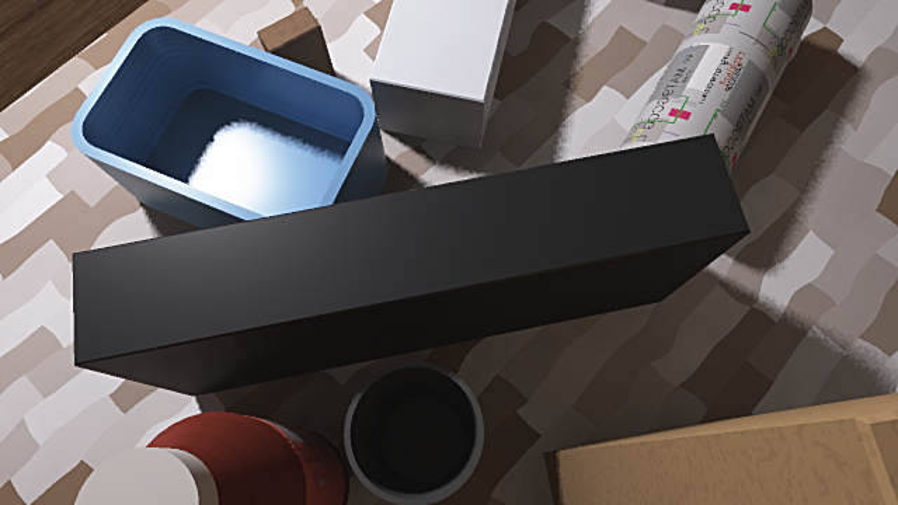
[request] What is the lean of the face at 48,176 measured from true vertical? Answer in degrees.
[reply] approx. 90 deg
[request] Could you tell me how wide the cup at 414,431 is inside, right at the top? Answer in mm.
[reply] approx. 46 mm
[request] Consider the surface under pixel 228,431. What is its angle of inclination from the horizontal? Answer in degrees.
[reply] approx. 66 deg
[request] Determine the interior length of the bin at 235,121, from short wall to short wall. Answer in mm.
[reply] approx. 119 mm
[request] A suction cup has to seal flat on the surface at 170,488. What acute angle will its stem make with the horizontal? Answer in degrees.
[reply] approx. 90 deg
